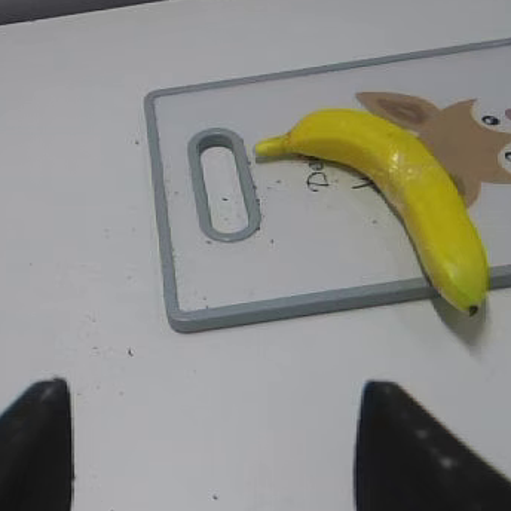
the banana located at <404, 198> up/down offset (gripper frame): Down: 5.8 centimetres.
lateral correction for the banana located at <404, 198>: Right.
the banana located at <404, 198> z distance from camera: 44.1 centimetres.
